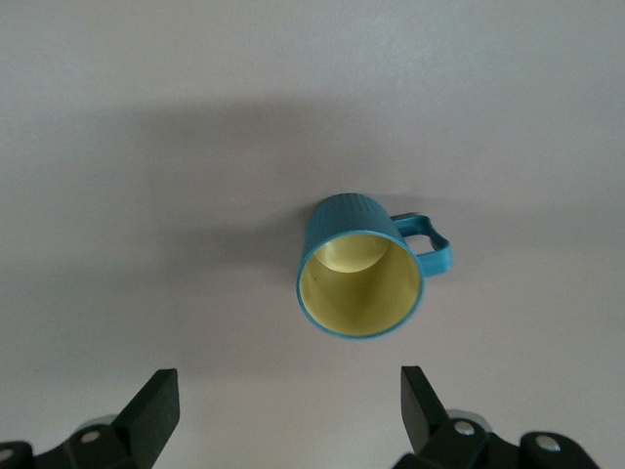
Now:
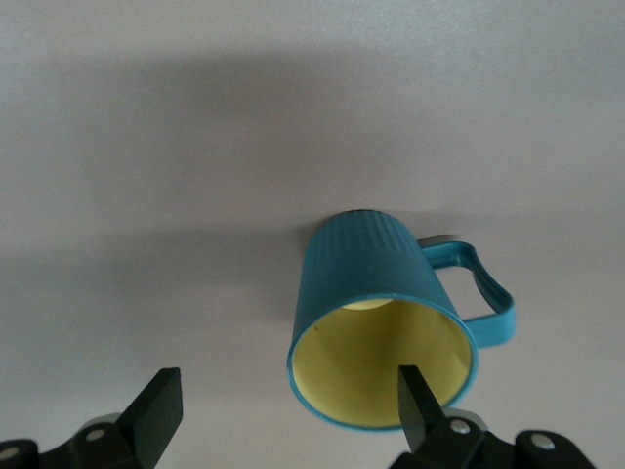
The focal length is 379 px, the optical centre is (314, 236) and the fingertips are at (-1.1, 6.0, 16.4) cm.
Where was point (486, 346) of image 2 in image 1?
[430, 275]
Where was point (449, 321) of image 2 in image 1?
[404, 254]
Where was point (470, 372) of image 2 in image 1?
[418, 296]
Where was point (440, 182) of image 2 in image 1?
[405, 173]
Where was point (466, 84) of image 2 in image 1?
[419, 103]
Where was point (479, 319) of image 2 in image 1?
[425, 254]
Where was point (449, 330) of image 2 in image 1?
[405, 263]
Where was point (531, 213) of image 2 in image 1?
[474, 197]
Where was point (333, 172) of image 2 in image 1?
[326, 166]
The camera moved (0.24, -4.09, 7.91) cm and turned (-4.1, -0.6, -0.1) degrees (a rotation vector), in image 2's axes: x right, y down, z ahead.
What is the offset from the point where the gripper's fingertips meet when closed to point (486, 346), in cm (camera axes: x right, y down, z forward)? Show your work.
In image 1: (430, 275)
Lens distortion: small
Corrected for the turn = (430, 275) rotated by (4.1, 0.6, 0.1) degrees = (434, 248)
Parallax in y = 248 - 346 = -98 px
Pixels from centre = 248 - 236 = 12 px
Depth = (focal length * move down - pixels from centre * move ahead) / parallax = (379 * (-4.09) - 12 * 7.91) / (-98) = (-1550.11 - 94.92) / (-98) = -1645.03 / (-98) = 16.8 cm
Right of the camera = (x - centre x) * depth / focal length = (486 - 314) * 16.8 / 379 = 7.6 cm
Down from the camera = (y - centre y) * depth / focal length = (346 - 236) * 16.8 / 379 = 4.9 cm
From the fingertips = (right, down, depth) - fingertips = (7.6, 4.9, 16.8) - (-1.1, 6.0, 16.4) = (8.7, -1.1, 0.4) cm
Would the fingertips close on that exact spot? no
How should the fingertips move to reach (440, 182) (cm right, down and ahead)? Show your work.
In image 1: (405, 173)
Lens distortion: small
Corrected for the turn = (405, 173) rotated by (4.1, 0.6, 0.1) degrees = (411, 145)
Parallax in y = 145 - 182 = -37 px
Pixels from centre = 145 - 236 = -91 px
Depth = (focal length * move down - pixels from centre * move ahead) / parallax = (379 * (-4.09) - (-91) * 7.91) / (-37) = (-1550.11 - (-719.81)) / (-37) = -830.3 / (-37) = 22.4 cm
Right of the camera = (x - centre x) * depth / focal length = (440 - 314) * 22.4 / 379 = 7.4 cm
Down from the camera = (y - centre y) * depth / focal length = (182 - 236) * 22.4 / 379 = -3.2 cm
From the fingertips = (right, down, depth) - fingertips = (7.4, -3.2, 22.4) - (-1.1, 6.0, 16.4) = (8.5, -9.2, 6.0) cm
Would the fingertips close on that exact spot? no
